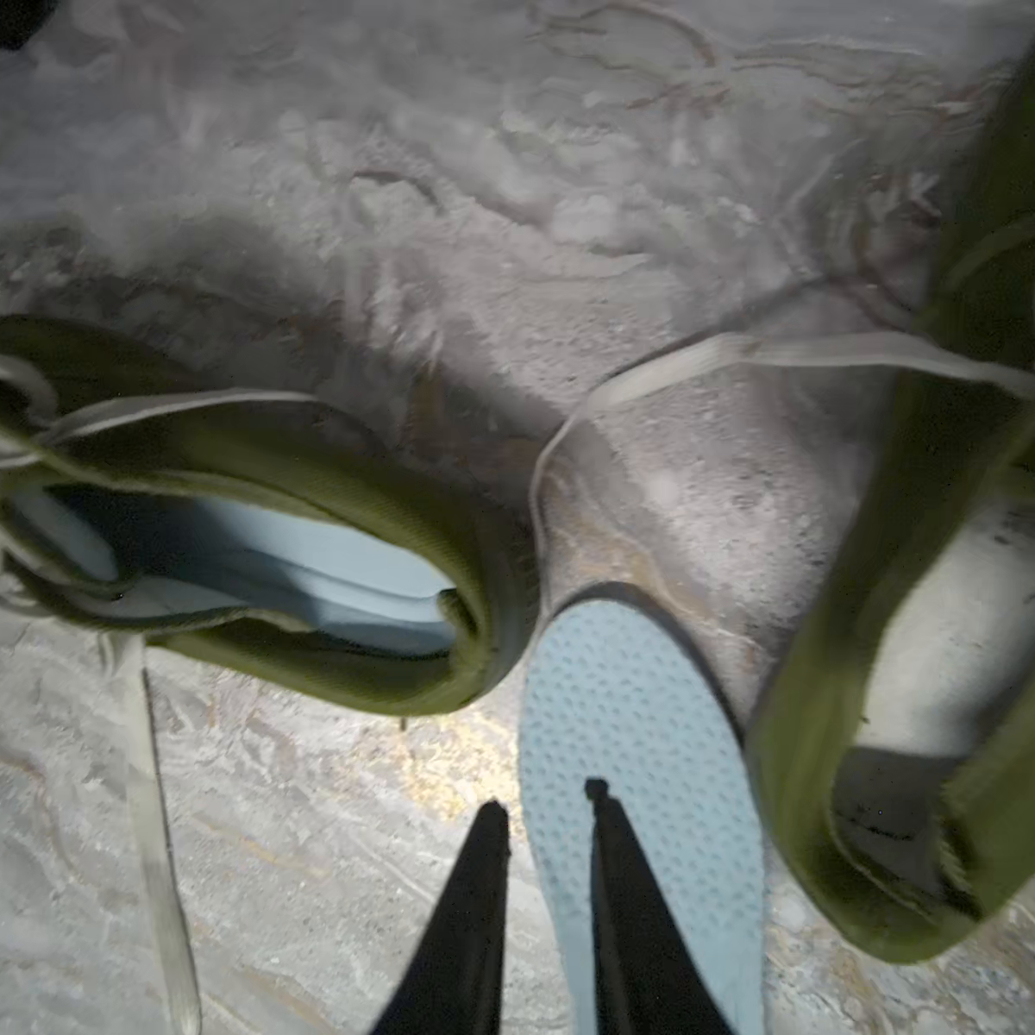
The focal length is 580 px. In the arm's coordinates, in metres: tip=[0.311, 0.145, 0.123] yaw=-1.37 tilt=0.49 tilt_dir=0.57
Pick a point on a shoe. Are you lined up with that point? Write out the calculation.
Shoe: at (393, 576)
Spot straight below the gripper: (618, 659)
Error right in the picture ~ -0.077 m
Error up in the picture ~ 0.026 m
Picture right, in the arm's axes = (cos(yaw), sin(yaw)) = (cos(-1.37), sin(-1.37)) = (0.199, -0.980)
Picture up, in the arm's axes = (-sin(yaw), cos(yaw)) = (0.980, 0.199)
Move = error right * picture right + error up * picture up = -0.077 * (0.199, -0.980) + 0.026 * (0.980, 0.199) = (0.010, 0.081) m
Goal = tip + move = (0.311, 0.145) + (0.010, 0.081) = (0.321, 0.226) m
Length of the move = sqrt(0.010**2 + 0.081**2) = 0.082 m
Lined up (within 0.02 m)? 0.082 >= 0.02, so no
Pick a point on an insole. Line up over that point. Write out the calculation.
Insole: at (313, 573)
Spot straight below the gripper: (618, 659)
Error right in the picture ~ -0.108 m
Error up in the picture ~ 0.026 m
Picture right, in the arm's axes = (cos(yaw), sin(yaw)) = (cos(-1.37), sin(-1.37)) = (0.199, -0.980)
Picture up, in the arm's axes = (-sin(yaw), cos(yaw)) = (0.980, 0.199)
Move = error right * picture right + error up * picture up = -0.108 * (0.199, -0.980) + 0.026 * (0.980, 0.199) = (0.004, 0.111) m
Goal = tip + move = (0.311, 0.145) + (0.004, 0.111) = (0.315, 0.256) m
Length of the move = sqrt(0.004**2 + 0.111**2) = 0.111 m
Lined up already (within 0.02 m)? 0.111 >= 0.02, so no
